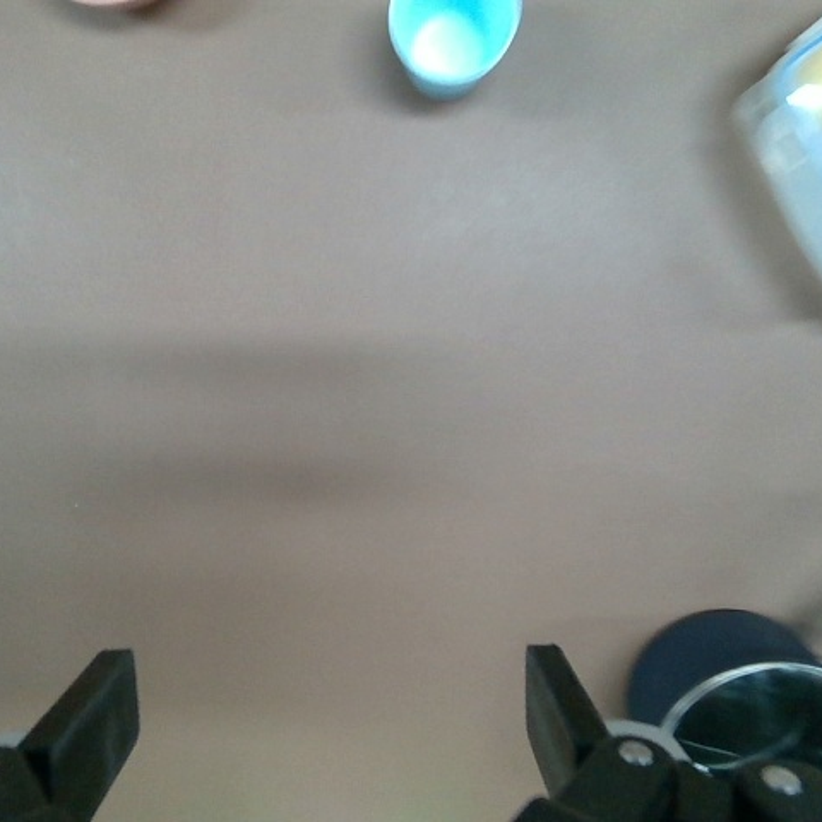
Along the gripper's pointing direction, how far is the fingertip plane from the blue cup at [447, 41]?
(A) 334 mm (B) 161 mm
A

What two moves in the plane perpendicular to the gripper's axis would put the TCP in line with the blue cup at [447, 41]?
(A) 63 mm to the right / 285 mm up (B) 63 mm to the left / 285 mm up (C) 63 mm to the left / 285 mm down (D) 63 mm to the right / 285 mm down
A

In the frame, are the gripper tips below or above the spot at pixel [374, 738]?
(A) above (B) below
A

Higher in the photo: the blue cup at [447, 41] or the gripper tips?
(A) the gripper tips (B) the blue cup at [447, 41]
B

